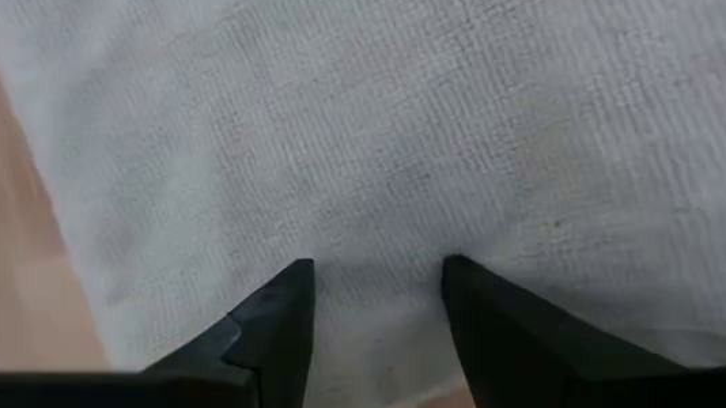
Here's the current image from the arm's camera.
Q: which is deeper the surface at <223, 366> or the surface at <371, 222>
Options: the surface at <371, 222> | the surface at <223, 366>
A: the surface at <371, 222>
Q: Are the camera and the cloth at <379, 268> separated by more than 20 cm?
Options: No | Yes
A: No
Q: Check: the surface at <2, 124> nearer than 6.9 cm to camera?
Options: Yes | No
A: No
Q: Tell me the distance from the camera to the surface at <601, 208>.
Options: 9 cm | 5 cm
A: 9 cm
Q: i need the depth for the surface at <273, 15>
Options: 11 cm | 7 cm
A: 11 cm
